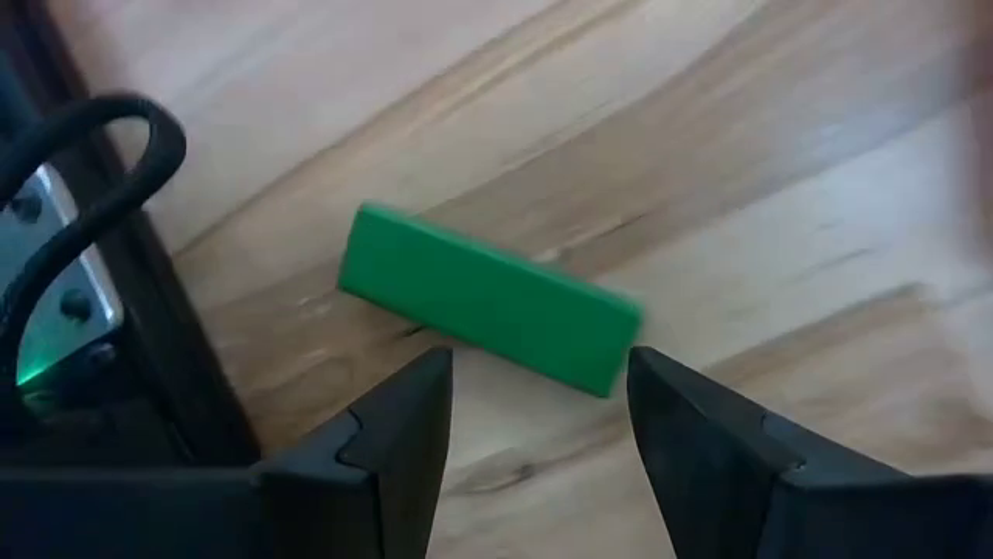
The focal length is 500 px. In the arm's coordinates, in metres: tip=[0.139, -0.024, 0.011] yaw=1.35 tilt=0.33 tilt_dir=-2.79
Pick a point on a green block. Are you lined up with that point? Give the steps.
Green block: pixel (489, 300)
Spot straight below the gripper: (551, 357)
Error right in the picture: about -0.015 m
Error up in the picture: about 0.014 m
Picture right, in the arm's axes = (cos(yaw), sin(yaw)) = (cos(1.35), sin(1.35)) = (0.219, 0.976)
Picture up, in the arm's axes = (-sin(yaw), cos(yaw)) = (-0.976, 0.219)
Move = error right * picture right + error up * picture up = -0.015 * (0.219, 0.976) + 0.014 * (-0.976, 0.219) = (-0.017, -0.012) m
Target = tip + move = (0.139, -0.024) + (-0.017, -0.012) = (0.122, -0.036) m
Distance to move = sqrt((-0.017)^2 + (-0.012)^2) = 0.021 m
Lined up (within 0.02 m)? 0.021 >= 0.02, so no
